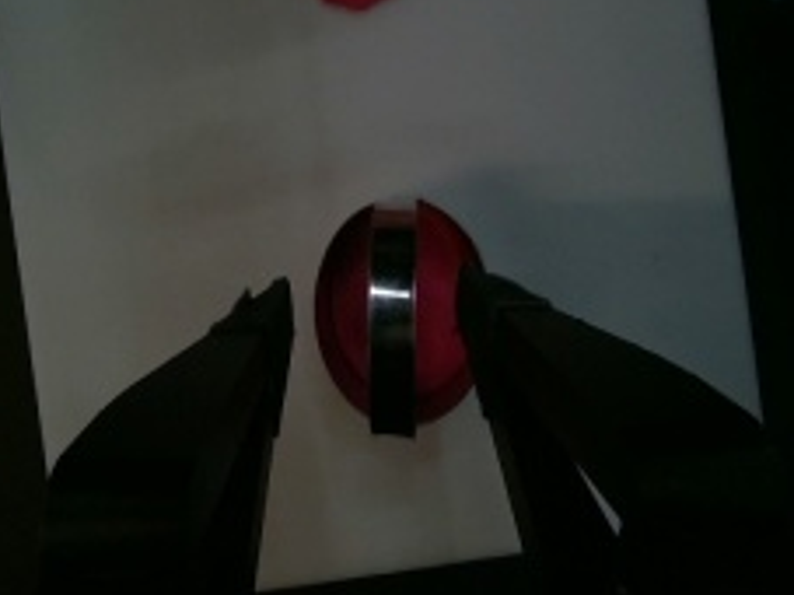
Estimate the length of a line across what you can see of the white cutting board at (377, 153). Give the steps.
Physical size ≈ 26.5 cm
Edges: (15, 203), (715, 108)
Size in pixels = √((715 − 15)² + (203 − 108)²) = 706 px
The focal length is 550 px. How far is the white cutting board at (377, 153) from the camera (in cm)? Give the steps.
Distance = focal length × physical size / size in pixels = 550 × 26.5 / 706 = 20.6 cm
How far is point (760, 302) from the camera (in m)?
0.192
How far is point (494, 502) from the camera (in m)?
0.199
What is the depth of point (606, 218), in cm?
19.5
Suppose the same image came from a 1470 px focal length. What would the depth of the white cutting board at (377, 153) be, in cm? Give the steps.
Distance = focal length × physical size / size in pixels = 1470 × 26.5 / 706 = 55.2 cm
